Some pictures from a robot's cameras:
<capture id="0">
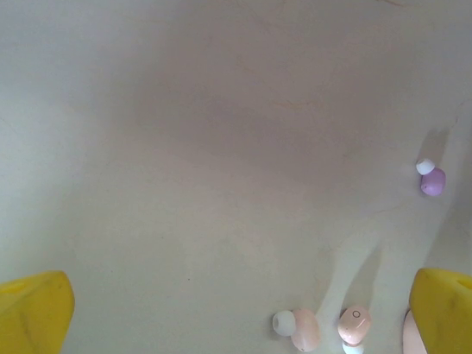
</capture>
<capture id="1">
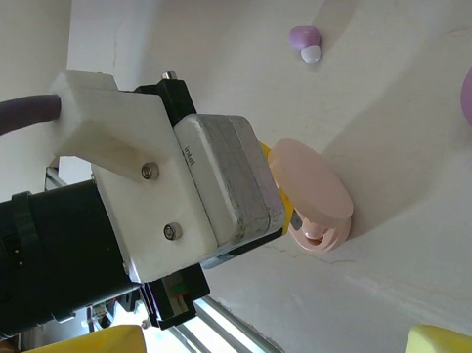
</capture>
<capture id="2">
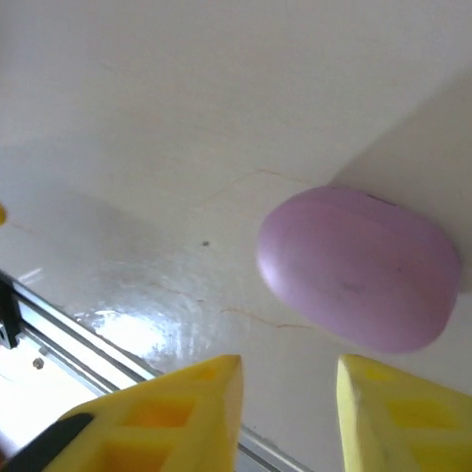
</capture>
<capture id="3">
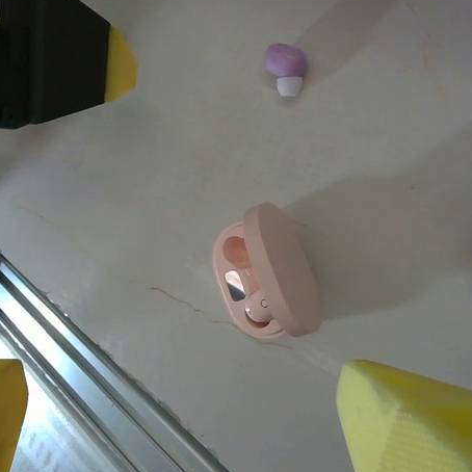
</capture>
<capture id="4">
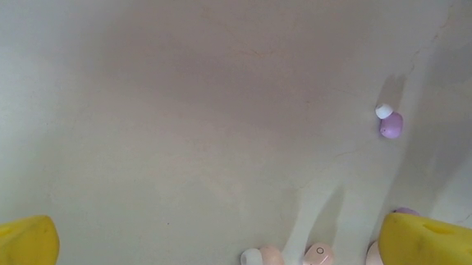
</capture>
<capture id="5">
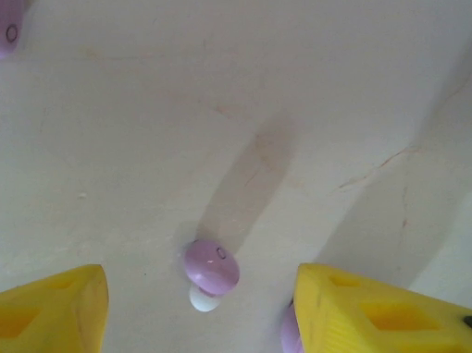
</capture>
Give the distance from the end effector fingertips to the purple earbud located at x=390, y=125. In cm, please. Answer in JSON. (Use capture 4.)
{"answer_cm": 20.5}
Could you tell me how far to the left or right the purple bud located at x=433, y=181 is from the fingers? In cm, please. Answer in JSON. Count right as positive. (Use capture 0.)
{"right_cm": 14.0}
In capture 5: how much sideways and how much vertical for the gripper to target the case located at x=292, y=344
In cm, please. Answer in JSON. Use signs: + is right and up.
{"right_cm": 3.7, "up_cm": -6.3}
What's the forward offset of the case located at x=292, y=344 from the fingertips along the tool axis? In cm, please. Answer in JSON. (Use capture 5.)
{"answer_cm": 2.8}
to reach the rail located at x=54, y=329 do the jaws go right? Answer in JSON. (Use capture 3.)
{"answer": false}
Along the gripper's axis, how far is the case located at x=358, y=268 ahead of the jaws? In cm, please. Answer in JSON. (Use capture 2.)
{"answer_cm": 2.2}
